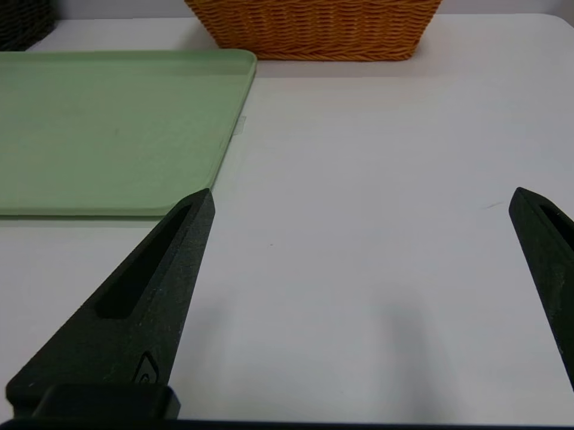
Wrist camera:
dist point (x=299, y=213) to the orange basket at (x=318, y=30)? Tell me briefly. Somewhere around 0.246 metres.
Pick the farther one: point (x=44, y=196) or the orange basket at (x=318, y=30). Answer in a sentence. The orange basket at (x=318, y=30) sits farther back.
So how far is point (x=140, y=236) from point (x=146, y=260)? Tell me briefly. Somewhere around 0.182 metres.
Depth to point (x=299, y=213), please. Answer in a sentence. It's 0.263 metres away.
